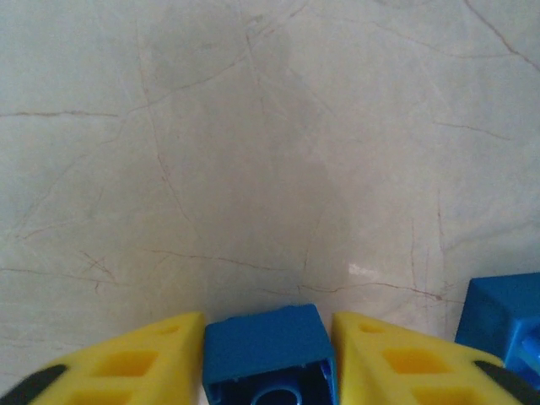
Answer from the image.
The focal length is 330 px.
<question>the depth at the point at (514, 264)?</question>
<answer>0.104 m.</answer>
<question>What is the distance between the camera and the blue brick located at (268, 350)?</question>
<answer>0.078 m.</answer>
<question>What's the camera's distance to the point at (490, 288)?</question>
<answer>0.100 m.</answer>
<question>Could you estimate how far the point at (241, 163) is from the camera?</question>
<answer>0.081 m.</answer>
<question>What distance separates the point at (69, 196) from the camera?</question>
<answer>0.079 m.</answer>
<question>Can you tell how far the point at (195, 27) is from the camera?</question>
<answer>0.069 m.</answer>
<question>The point at (153, 85): more than 0.1 m from the lens or not?</question>
<answer>No.</answer>
<question>Between the point at (69, 196) and the blue brick located at (268, 350), what's the distance?</question>
<answer>0.060 m.</answer>
